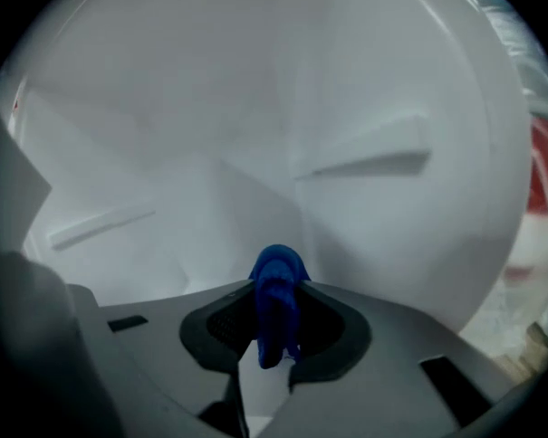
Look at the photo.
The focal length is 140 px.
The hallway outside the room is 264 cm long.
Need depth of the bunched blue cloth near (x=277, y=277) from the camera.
Around 8.9 cm.
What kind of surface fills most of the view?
A smooth white surface
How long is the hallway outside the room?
264 cm
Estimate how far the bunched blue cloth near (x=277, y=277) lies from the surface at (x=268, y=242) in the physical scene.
Around 7.9 cm.
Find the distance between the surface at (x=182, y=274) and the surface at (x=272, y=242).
Around 14.1 cm.
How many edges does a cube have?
A cube has twelve edges.
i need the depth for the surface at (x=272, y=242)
Around 16.7 cm.
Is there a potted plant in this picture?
No
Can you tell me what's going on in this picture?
A gripper with dark fingertips holds a small, deep blue item in front of a smooth white surface with a couple of raised ridges.
